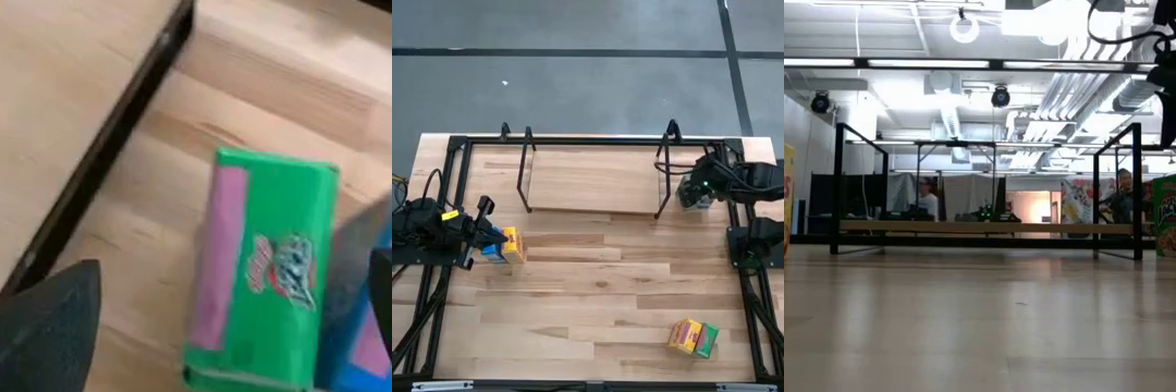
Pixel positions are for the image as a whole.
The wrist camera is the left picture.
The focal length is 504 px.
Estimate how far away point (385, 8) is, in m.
0.323
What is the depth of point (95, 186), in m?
0.285
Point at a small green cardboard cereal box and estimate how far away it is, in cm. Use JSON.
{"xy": [261, 276], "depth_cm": 14.8}
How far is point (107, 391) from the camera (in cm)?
25.7
